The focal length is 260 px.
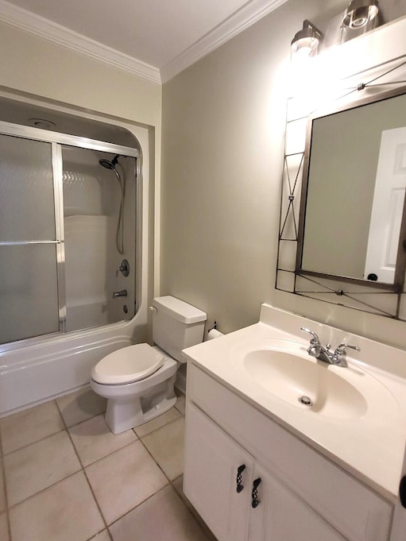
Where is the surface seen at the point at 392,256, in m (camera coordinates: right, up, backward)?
(0.68, 0.06, -0.99)

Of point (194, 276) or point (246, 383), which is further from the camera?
point (194, 276)

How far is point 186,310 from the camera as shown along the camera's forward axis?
1.82 metres

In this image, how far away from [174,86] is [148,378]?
2018mm

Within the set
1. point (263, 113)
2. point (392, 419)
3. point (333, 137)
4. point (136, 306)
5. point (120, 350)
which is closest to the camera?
point (392, 419)

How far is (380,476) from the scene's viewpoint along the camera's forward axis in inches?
24.4

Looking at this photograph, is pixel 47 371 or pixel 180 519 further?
pixel 47 371

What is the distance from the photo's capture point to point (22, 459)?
4.76 ft

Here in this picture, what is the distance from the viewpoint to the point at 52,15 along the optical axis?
4.32ft

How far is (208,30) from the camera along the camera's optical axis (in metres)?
1.45

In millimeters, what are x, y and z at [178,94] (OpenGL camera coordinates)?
(-183, 1273, -1792)

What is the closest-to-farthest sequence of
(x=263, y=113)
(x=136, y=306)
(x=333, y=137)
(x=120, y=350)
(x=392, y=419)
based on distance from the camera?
1. (x=392, y=419)
2. (x=333, y=137)
3. (x=263, y=113)
4. (x=120, y=350)
5. (x=136, y=306)

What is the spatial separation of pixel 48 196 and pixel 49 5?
1.11 metres

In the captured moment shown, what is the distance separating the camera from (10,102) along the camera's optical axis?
1.57 metres

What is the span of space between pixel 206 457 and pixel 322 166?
1287 mm

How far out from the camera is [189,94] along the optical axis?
1707 millimetres

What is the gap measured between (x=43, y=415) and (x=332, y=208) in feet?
7.06

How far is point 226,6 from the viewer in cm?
128

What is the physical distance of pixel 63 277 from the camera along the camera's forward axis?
2.06 metres

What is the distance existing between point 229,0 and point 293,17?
1.18 feet

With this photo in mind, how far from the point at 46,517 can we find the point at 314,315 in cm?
150

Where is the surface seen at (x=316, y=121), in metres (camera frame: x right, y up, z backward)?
(0.49, 0.65, -1.13)
